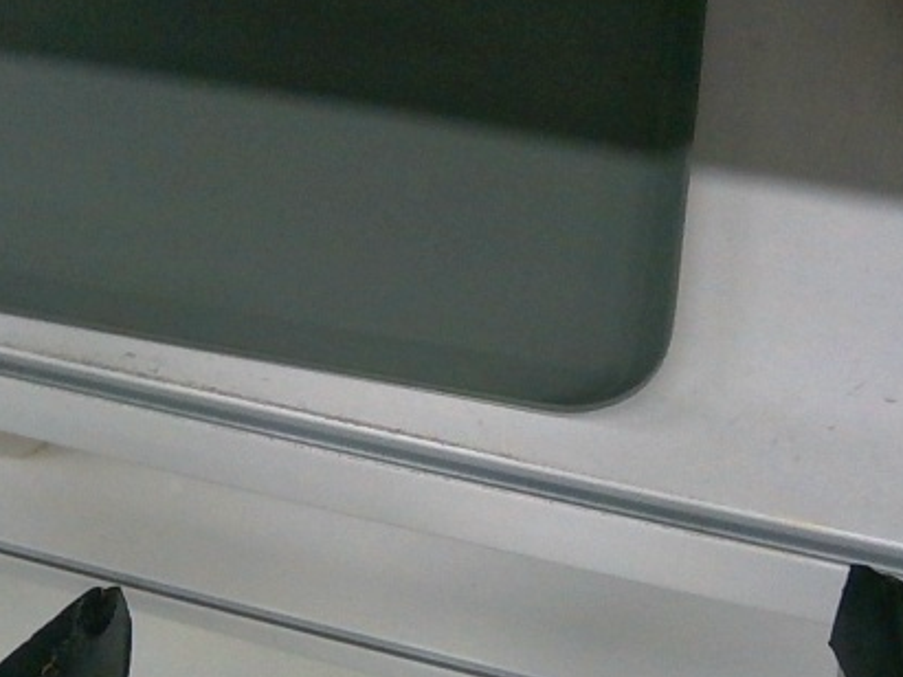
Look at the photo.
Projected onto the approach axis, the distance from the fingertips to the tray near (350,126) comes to 10.5in.
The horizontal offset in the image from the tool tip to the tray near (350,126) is 1.3in left.
